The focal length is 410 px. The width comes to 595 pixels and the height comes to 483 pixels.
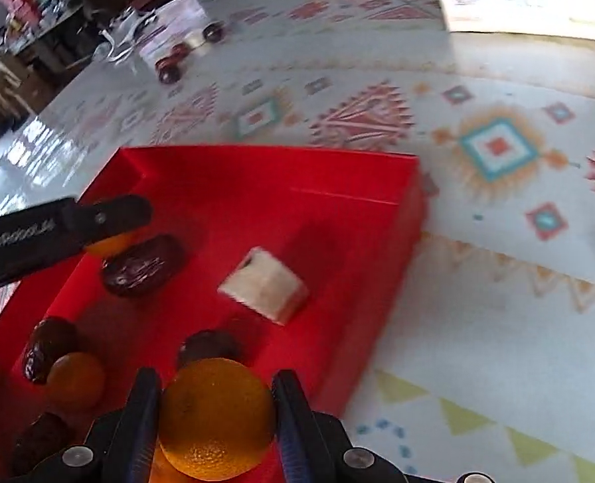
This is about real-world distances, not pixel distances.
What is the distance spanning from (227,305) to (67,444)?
0.12m

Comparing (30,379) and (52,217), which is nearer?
(52,217)

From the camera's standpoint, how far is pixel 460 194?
201mm

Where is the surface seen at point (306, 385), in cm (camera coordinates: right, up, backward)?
(0.5, -6.1, -16.5)

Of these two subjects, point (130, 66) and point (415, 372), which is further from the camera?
point (130, 66)

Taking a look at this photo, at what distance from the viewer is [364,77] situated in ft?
0.98

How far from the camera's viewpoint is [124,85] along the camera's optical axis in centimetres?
51.3

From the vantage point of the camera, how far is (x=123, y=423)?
81 millimetres

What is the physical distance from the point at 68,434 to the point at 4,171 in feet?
1.83

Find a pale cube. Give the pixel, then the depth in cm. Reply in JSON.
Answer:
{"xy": [264, 288], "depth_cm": 16.7}

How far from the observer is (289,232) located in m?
0.22

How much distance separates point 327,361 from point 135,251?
141 millimetres

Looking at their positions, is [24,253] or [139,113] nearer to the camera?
[24,253]

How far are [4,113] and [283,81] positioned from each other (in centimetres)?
478.7

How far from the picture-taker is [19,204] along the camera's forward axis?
418 mm

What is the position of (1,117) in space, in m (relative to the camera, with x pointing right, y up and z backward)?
(-3.306, 1.549, -3.644)

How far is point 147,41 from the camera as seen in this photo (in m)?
0.62

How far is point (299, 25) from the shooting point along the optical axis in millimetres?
408
